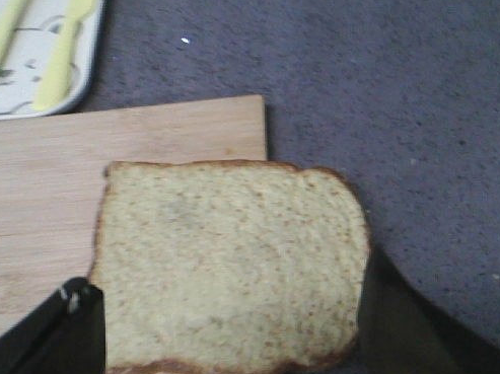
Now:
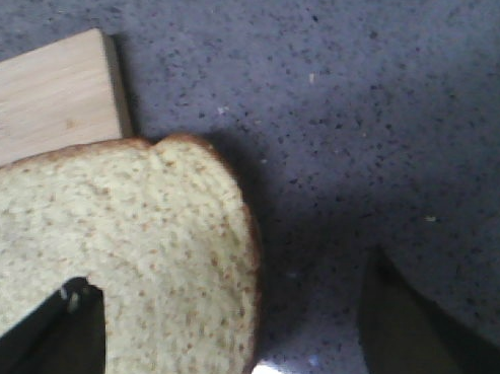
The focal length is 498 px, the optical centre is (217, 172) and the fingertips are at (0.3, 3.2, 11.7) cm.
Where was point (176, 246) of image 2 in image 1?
[309, 241]
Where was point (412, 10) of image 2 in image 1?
[492, 132]
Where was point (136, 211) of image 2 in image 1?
[281, 211]
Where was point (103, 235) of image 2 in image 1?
[254, 223]
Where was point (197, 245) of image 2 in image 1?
[325, 244]
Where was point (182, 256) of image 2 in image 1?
[312, 249]
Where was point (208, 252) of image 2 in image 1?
[333, 251]
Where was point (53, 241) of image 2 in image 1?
[214, 220]
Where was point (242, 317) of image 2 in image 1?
[354, 302]
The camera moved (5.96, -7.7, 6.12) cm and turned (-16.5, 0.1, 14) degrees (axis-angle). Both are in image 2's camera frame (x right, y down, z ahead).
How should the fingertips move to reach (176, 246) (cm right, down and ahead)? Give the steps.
Same point in image 1: (309, 241)
Lens distortion: small
Corrected for the turn = (309, 241) rotated by (16.5, -0.1, -14) degrees = (305, 73)
Parallax in y = 73 − 246 = -173 px
Pixels from centre = 73 − 172 = -99 px
Depth = (focal length × move down − pixels from centre × move ahead) ÷ parallax = (498 × (-7.7) − (-99) × 6.12) ÷ (-173) = (-3834.6 − (-605.88)) ÷ (-173) = -3228.72 ÷ (-173) = 18.7 cm
Right of the camera = (x − centre x) × depth ÷ focal length = (176 − 217) × 18.7 ÷ 498 = -1.5 cm
Down from the camera = (y − centre y) × depth ÷ focal length = (246 − 172) × 18.7 ÷ 498 = 2.8 cm
From the fingertips = (right, down, depth) − fingertips = (-1.5, 2.8, 18.7) − (0.3, 3.2, 11.7) = (-1.8, -0.4, 7.0) cm
Is that point where the fingertips would close? no
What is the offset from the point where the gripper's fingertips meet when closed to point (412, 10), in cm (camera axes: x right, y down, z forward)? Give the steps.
Same point in image 1: (492, 132)
Lens distortion: small
Corrected for the turn = (492, 132) rotated by (16.5, -0.1, -14) degrees = (478, -92)
Parallax in y = -92 − 10 = -102 px
Pixels from centre = -92 − 172 = -264 px
Depth = (focal length × move down − pixels from centre × move ahead) ÷ parallax = (498 × (-7.7) − (-264) × 6.12) ÷ (-102) = (-3834.6 − (-1615.68)) ÷ (-102) = -2218.92 ÷ (-102) = 21.8 cm
Right of the camera = (x − centre x) × depth ÷ focal length = (412 − 217) × 21.8 ÷ 498 = 8.5 cm
Down from the camera = (y − centre y) × depth ÷ focal length = (10 − 172) × 21.8 ÷ 498 = -7.1 cm
From the fingertips = (right, down, depth) − fingertips = (8.5, -7.1, 21.8) − (0.3, 3.2, 11.7) = (8.2, -10.3, 10.1) cm
Is that point where the fingertips would close? no
